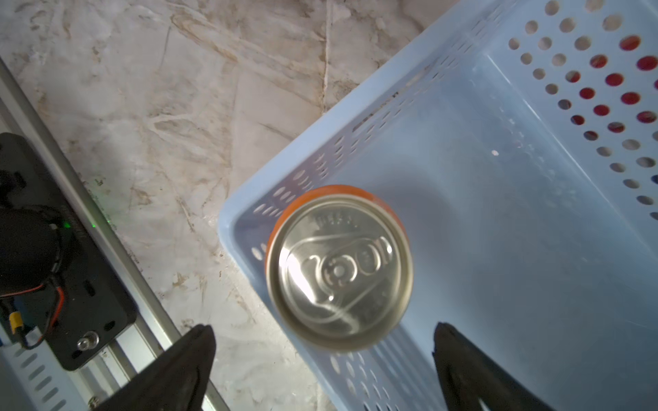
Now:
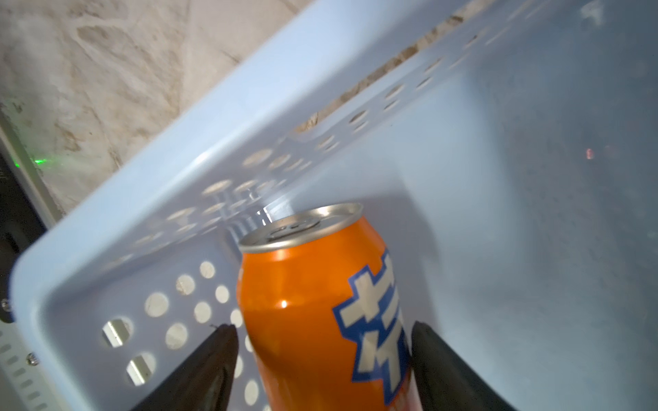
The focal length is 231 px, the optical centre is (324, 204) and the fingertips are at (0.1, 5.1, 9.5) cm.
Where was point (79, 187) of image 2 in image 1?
[149, 231]
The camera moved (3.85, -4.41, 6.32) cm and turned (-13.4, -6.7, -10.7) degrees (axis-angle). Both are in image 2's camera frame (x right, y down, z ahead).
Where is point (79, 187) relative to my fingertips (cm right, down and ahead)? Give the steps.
Match in image 1: (149, 231)
Lens distortion: small
With the camera's turn undone = (149, 231) rotated by (13.4, 6.7, 10.7) degrees = (189, 148)
Shift in x = 189 - 79 = 110 px
Pixels from centre = 189 - 324 = -135 px
Depth = (focal length * move right - pixels from centre * move ahead) / shift = (231 * 3.85 - (-135) * 6.32) / 110 = (889.35 - (-853.2)) / 110 = 1742.55 / 110 = 15.8 cm
Right of the camera = (x - centre x) * depth / focal length = (79 - 324) * 15.8 / 231 = -16.8 cm
Down from the camera = (y - centre y) * depth / focal length = (187 - 204) * 15.8 / 231 = -1.2 cm
From the fingertips = (right, down, depth) - fingertips = (-16.8, -1.2, 15.8) - (0.1, 5.1, 9.5) = (-16.9, -6.3, 6.3) cm
Between the fingers? no
